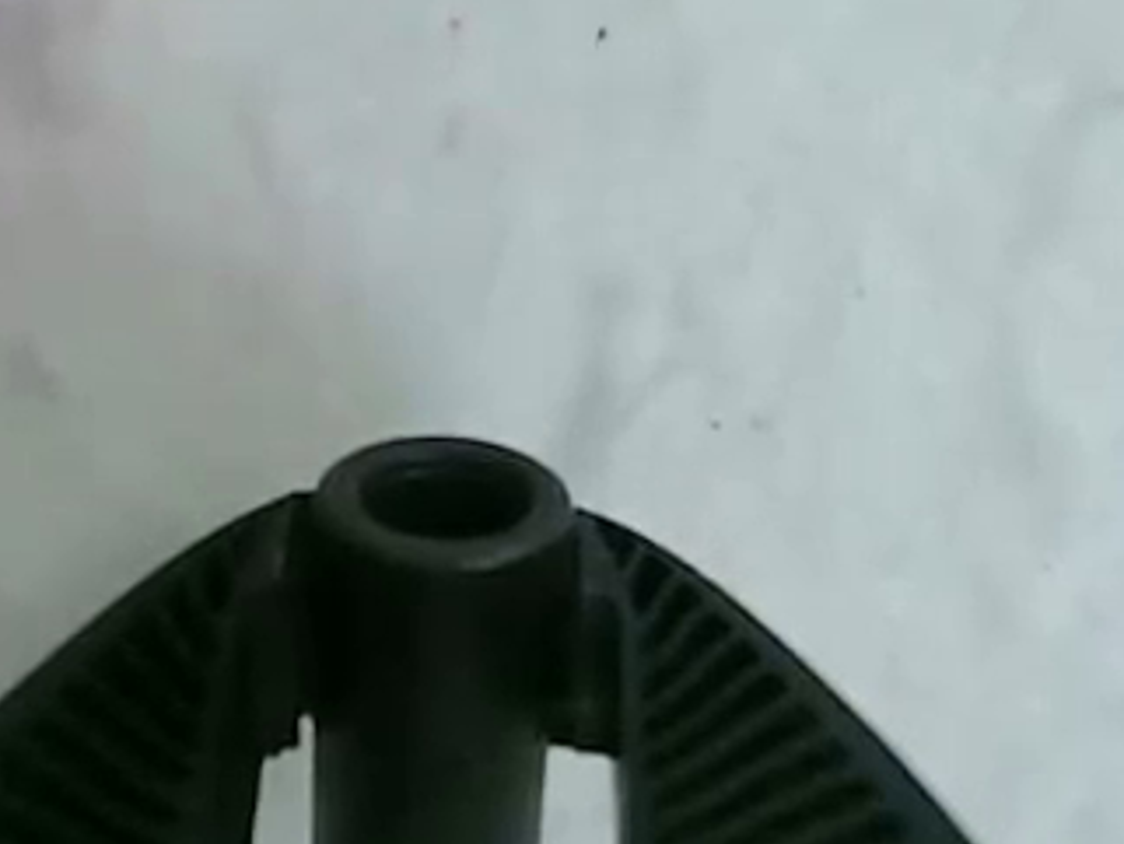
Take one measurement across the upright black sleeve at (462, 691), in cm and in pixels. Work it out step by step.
Real size ≈ 2.1 cm
Edge pixels: (309, 691), (565, 691)
Size in pixels = 565 - 309 = 256 px
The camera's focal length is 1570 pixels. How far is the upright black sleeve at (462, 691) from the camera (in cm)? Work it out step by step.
Distance = focal length × real size / size in pixels = 1570 × 2.1 / 256 = 12.9 cm
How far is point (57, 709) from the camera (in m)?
0.107
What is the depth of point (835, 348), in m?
0.159
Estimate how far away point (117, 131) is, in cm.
15.4
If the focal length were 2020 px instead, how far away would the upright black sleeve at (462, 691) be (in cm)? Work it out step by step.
Distance = focal length × real size / size in pixels = 2020 × 2.1 / 256 = 16.6 cm
